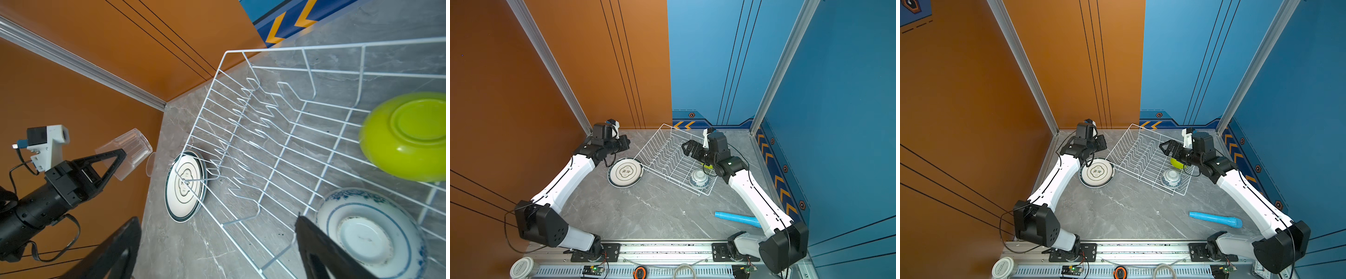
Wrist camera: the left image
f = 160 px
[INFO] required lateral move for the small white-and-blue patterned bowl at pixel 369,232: Right
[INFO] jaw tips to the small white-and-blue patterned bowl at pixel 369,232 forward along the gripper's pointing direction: 5.2 cm
